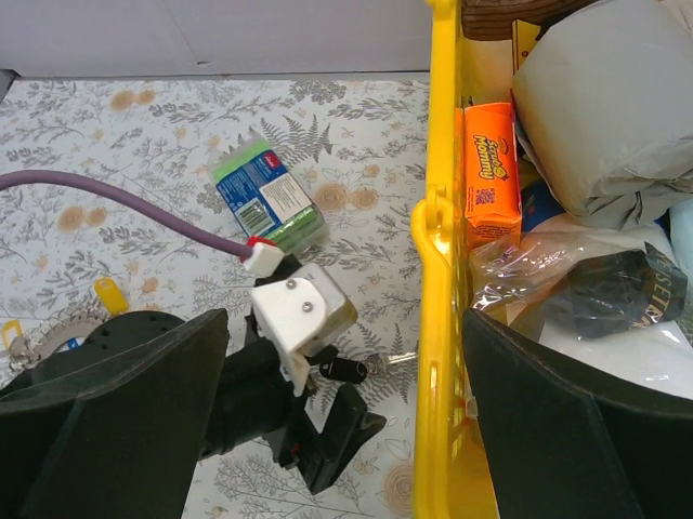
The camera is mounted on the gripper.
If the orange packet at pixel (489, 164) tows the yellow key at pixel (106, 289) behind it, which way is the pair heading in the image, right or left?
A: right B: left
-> A
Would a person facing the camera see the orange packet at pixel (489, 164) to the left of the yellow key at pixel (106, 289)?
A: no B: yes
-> B
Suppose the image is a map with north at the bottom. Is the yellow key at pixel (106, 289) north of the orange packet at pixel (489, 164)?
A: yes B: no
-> A
